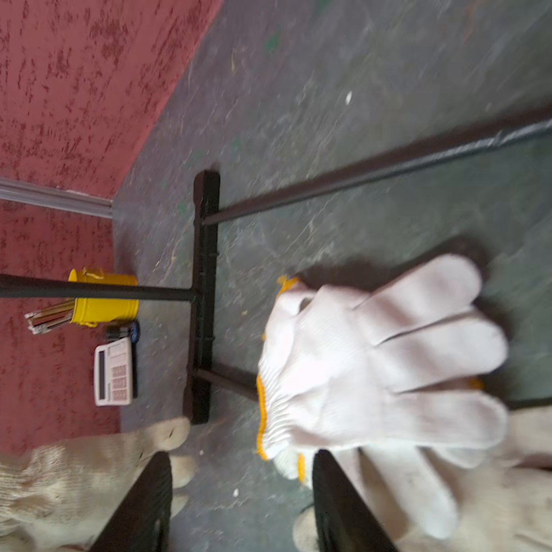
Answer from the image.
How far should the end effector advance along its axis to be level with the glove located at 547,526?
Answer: Roughly 28 mm.
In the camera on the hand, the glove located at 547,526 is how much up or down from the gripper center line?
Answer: 75 mm down.
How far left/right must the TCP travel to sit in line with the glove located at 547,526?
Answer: 143 mm to the right.
